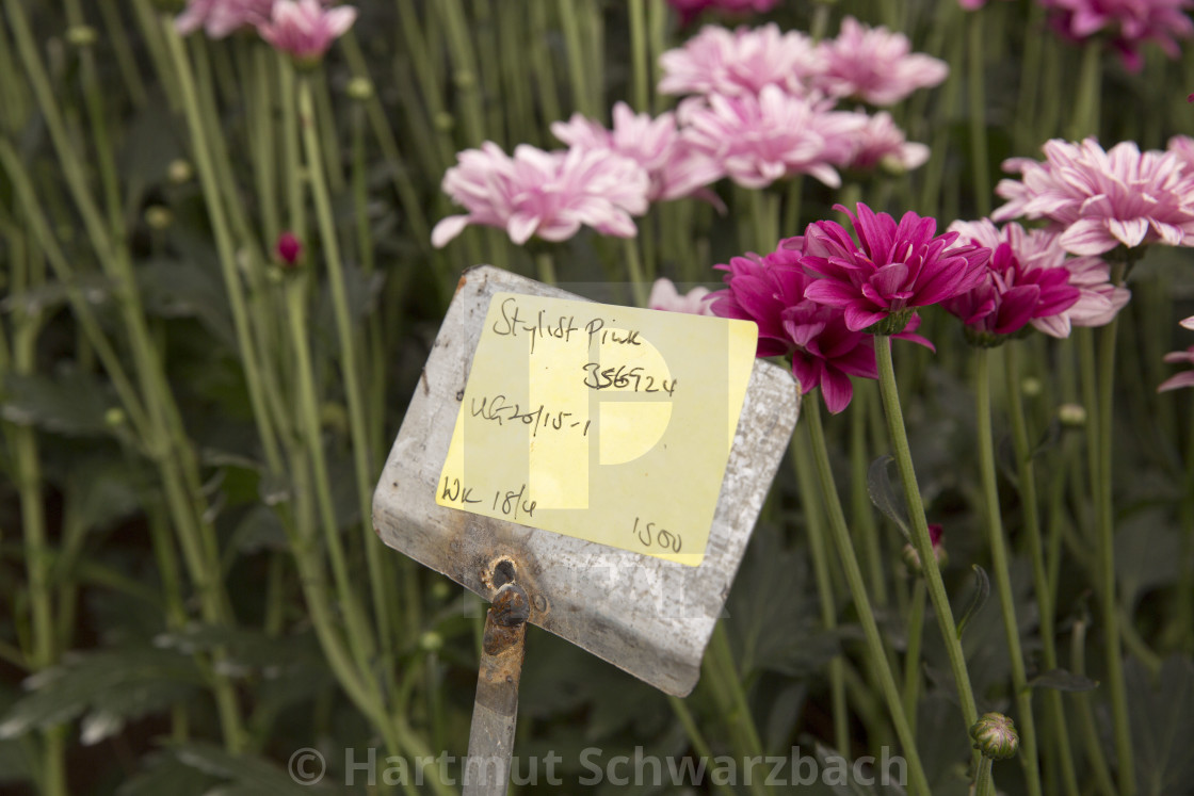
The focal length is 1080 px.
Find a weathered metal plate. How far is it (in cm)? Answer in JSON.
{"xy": [557, 564], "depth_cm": 30.2}
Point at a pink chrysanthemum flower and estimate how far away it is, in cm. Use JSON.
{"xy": [800, 324], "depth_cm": 29.7}
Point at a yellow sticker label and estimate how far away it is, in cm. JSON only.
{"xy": [600, 421], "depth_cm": 30.3}
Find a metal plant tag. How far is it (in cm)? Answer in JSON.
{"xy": [564, 453], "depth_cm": 30.4}
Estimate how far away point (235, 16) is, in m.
0.533
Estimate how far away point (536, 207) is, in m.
0.378
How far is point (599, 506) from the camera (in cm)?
29.8
